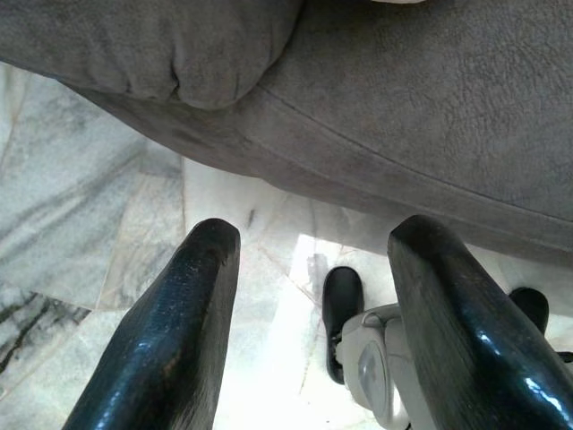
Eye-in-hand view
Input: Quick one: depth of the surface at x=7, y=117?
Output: 0.728 m.
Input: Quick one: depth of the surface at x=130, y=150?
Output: 0.689 m.
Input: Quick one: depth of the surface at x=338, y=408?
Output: 0.614 m.
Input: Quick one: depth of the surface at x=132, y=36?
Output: 0.159 m.
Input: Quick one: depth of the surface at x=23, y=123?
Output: 0.722 m.
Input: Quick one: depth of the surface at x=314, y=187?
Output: 0.334 m.
